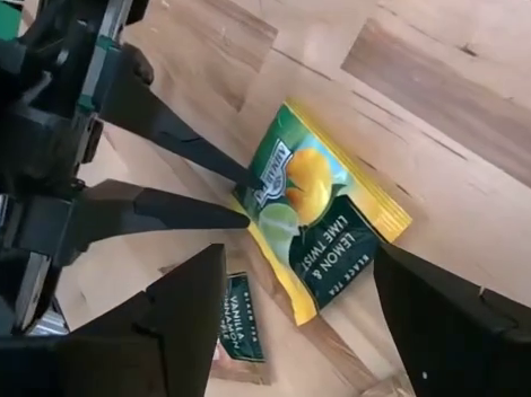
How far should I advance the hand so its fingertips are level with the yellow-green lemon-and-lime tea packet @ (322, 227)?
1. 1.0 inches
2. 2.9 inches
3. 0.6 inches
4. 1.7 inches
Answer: 4
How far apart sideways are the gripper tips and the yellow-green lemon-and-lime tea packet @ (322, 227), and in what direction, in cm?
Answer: right 1.0 centimeters
